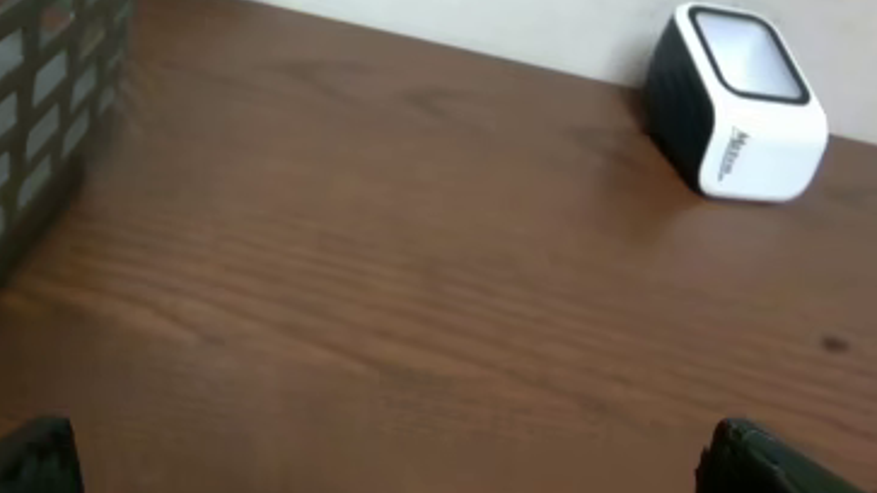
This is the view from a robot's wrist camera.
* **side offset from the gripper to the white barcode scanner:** Right 0.214 metres.
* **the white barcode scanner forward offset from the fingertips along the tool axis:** 0.378 metres.
